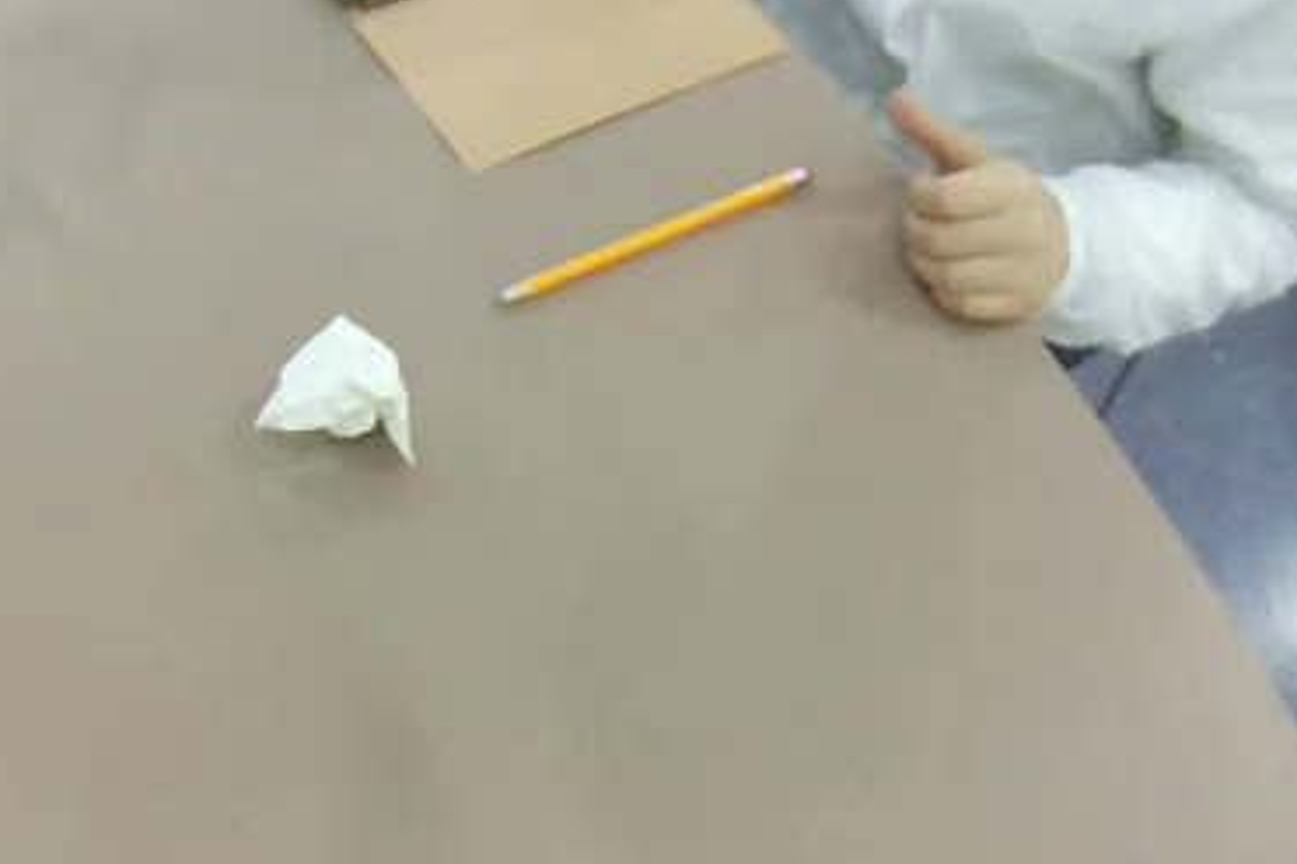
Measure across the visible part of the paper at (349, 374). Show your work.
Actual size ≈ 4.5 cm
Edge pixels: (337, 434), (359, 328)
Size in pixels = √((359 - 337)² + (434 - 328)²) = 108 px
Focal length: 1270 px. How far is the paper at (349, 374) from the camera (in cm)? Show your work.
Distance from the camera = focal length × actual size / size in pixels = 1270 × 4.5 / 108 = 52.9 cm
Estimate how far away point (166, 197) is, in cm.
59.3
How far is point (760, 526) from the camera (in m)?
0.535
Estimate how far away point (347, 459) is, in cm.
53.9
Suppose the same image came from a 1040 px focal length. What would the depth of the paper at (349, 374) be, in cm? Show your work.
Distance from the camera = focal length × actual size / size in pixels = 1040 × 4.5 / 108 = 43.3 cm
